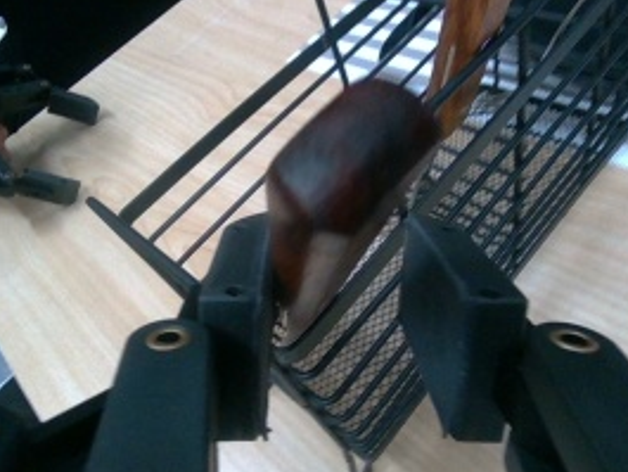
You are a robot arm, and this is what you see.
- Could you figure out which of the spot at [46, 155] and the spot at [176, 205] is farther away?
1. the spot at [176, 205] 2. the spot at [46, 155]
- 2
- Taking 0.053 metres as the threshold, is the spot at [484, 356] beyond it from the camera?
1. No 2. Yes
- 2
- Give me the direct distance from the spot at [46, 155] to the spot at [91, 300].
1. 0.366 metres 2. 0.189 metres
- 2
